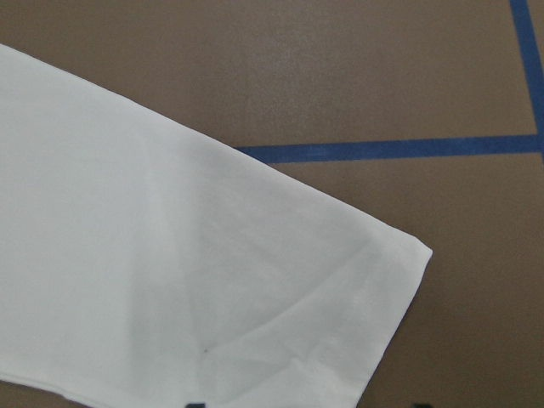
The distance from the camera to point (368, 243) is 193mm.
The camera's distance to point (256, 343) comes out to 183mm.
Point (72, 382) has a depth from the camera of 183mm.
By my estimate, point (71, 344) is 188mm from the camera.
